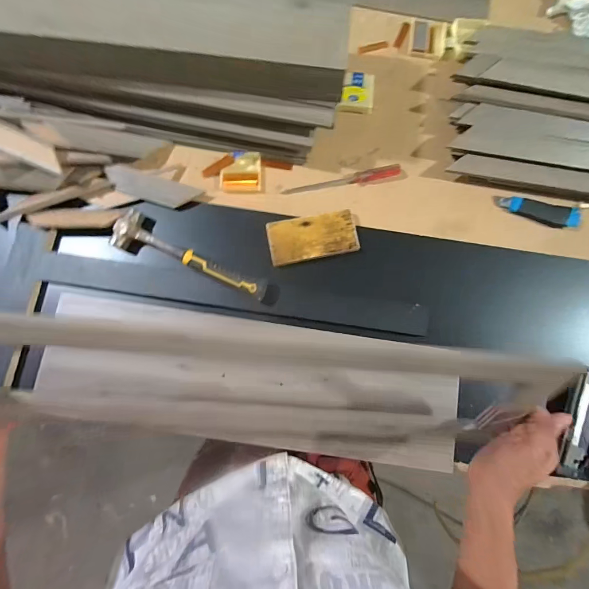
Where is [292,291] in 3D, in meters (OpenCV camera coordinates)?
(-0.002, -0.006, 0.587)

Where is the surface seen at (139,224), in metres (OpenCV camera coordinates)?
(-0.264, -0.121, 0.591)

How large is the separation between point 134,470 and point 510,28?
1.80 metres

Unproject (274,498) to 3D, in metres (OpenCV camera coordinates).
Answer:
(-0.020, 0.215, 0.354)

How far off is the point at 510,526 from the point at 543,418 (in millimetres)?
127

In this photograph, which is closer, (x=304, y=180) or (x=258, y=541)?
(x=258, y=541)

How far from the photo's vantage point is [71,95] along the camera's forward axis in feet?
1.92

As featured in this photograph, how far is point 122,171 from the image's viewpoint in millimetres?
597

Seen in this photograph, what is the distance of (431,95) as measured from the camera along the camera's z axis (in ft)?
2.05

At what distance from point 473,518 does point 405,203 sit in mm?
482

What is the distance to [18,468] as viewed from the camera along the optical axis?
4.267ft

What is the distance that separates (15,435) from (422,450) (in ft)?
4.81

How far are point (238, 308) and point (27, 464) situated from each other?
132.9 centimetres

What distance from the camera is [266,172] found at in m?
0.62

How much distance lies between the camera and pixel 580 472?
50.4cm

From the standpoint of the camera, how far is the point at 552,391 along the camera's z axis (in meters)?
0.39

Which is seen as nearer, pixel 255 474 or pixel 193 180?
pixel 255 474

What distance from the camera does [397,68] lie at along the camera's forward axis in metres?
0.63

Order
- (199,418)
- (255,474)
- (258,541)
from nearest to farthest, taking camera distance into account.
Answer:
(258,541), (255,474), (199,418)

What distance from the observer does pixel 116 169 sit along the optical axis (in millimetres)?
597

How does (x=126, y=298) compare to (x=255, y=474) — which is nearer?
(x=255, y=474)

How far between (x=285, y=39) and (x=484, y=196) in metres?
0.43

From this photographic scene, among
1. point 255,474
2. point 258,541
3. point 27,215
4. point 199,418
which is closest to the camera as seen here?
point 258,541
